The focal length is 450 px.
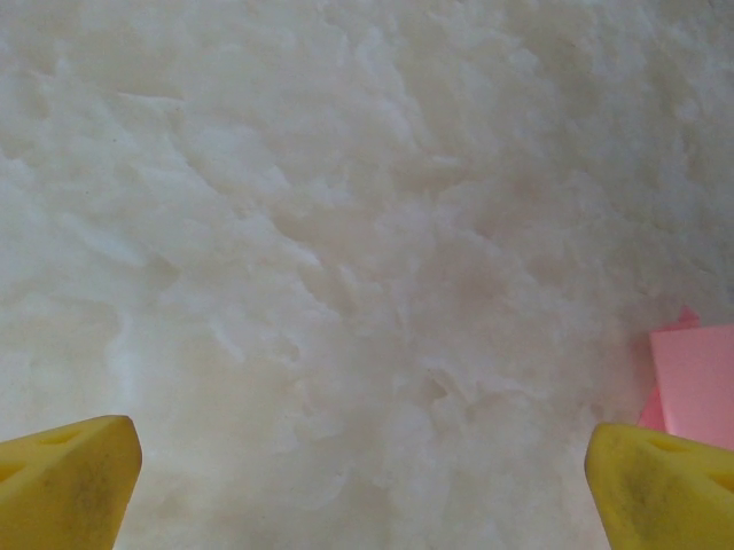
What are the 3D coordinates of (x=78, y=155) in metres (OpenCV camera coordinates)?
(-0.101, -0.045, 0.161)

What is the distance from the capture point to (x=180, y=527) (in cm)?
15.5

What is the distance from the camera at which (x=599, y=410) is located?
23.1 centimetres

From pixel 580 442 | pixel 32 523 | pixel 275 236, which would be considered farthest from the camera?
pixel 580 442

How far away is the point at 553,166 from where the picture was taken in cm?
24.4

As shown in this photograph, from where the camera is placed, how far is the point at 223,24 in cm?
18.8

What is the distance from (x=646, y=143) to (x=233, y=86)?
246 millimetres

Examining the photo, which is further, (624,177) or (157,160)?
(624,177)

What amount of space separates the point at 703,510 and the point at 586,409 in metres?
0.180

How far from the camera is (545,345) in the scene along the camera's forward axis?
22.4 centimetres

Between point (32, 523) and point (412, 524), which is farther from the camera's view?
point (412, 524)

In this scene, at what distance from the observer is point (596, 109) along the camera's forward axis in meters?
0.264

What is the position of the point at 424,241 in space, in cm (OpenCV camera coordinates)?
(3.0, -1.7, 20.8)

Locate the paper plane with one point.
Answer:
(695,384)

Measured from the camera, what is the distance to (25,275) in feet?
0.491

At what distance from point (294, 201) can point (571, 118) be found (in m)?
0.173

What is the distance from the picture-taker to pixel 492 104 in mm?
235

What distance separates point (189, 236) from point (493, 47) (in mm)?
188
